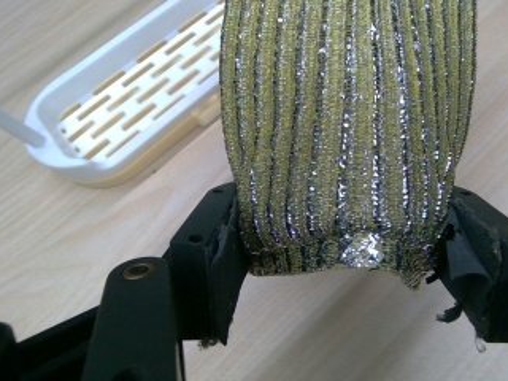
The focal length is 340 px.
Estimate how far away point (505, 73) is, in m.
0.188
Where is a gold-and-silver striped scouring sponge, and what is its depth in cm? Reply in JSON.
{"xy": [348, 70], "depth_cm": 7.3}
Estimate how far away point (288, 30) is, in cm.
7.4
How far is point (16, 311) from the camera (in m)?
0.171
